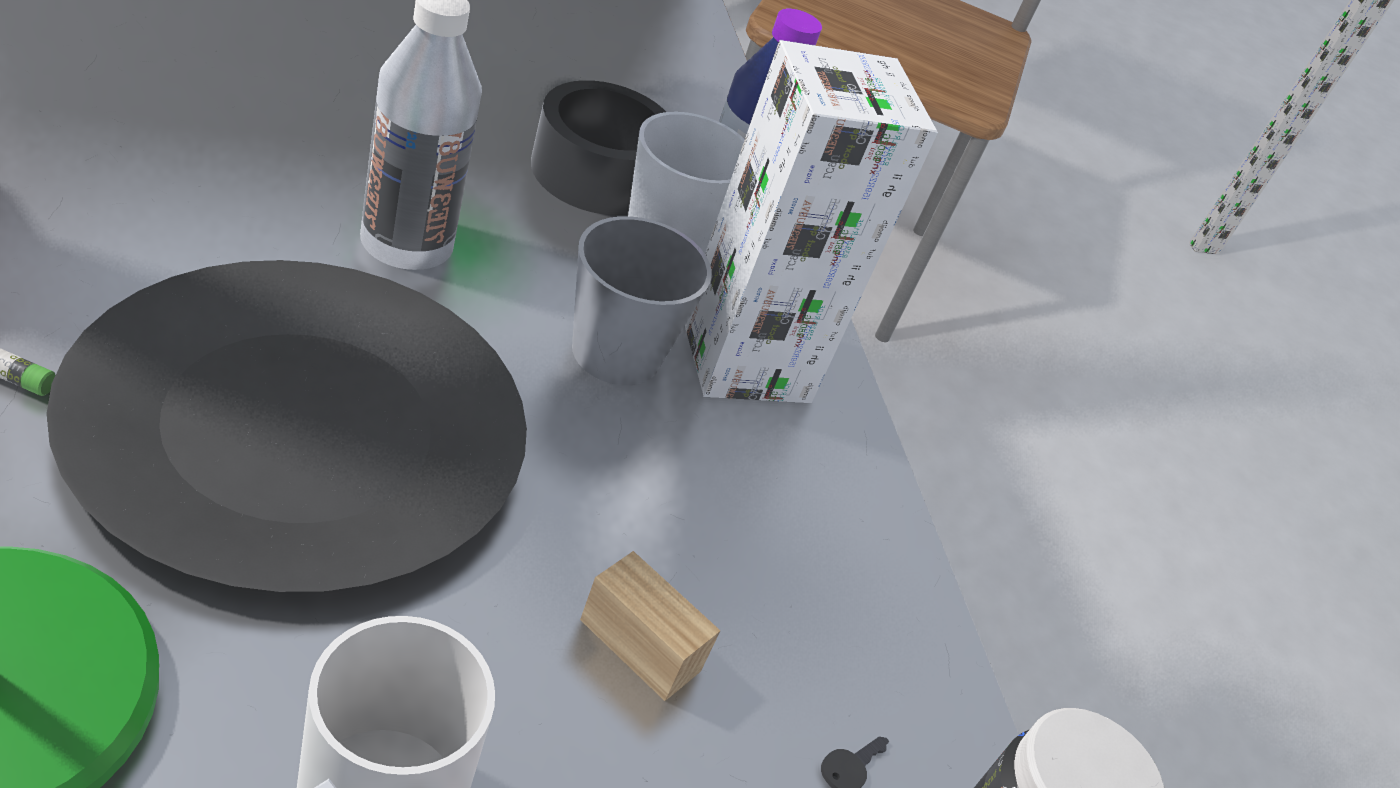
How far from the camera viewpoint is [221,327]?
0.725 m

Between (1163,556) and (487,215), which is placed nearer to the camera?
(487,215)

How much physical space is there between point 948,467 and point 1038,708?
448 millimetres

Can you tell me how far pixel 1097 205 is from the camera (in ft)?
9.395

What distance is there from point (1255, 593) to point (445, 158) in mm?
1745

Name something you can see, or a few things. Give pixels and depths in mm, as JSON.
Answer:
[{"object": "box", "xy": [805, 220], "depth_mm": 717}, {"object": "key", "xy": [850, 764], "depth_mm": 637}]

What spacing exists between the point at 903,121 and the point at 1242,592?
1.650 meters

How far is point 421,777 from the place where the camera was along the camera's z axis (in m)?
0.484

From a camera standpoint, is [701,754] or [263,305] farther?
[263,305]

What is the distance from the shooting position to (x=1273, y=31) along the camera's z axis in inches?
155.97

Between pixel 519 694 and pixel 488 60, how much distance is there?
0.578 meters

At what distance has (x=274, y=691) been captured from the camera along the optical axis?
23.01 inches

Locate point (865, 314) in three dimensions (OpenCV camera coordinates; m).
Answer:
(0.300, -0.144, 2.333)

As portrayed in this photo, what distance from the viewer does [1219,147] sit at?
3255 millimetres

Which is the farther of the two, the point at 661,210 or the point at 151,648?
the point at 661,210

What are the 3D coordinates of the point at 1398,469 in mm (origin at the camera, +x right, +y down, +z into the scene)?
(1326, 143, 2445)

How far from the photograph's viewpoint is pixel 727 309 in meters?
0.772

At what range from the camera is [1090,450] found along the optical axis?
7.313 ft
